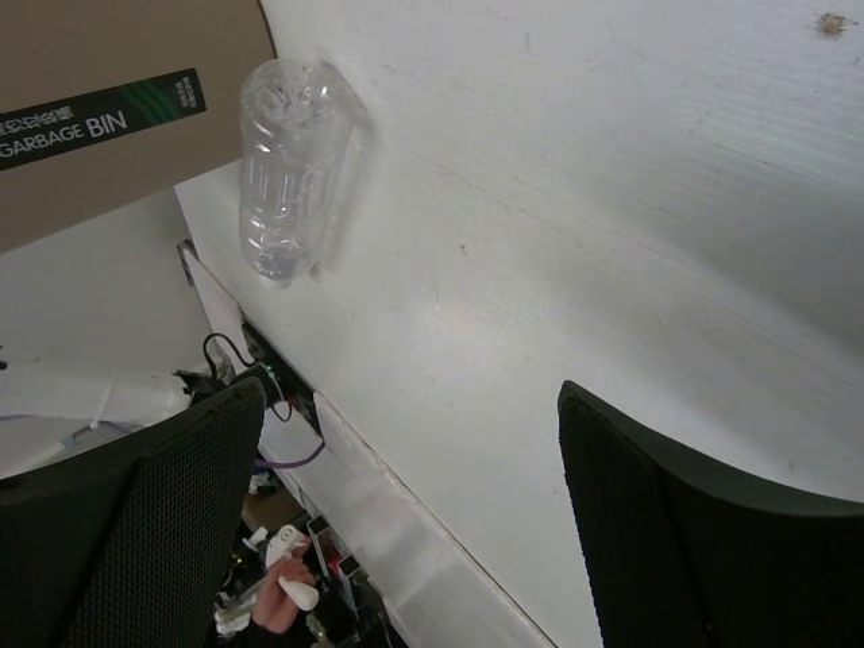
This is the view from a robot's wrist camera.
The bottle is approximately 6 centimeters in width.
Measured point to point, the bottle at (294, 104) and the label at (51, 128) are 13 centimeters apart.
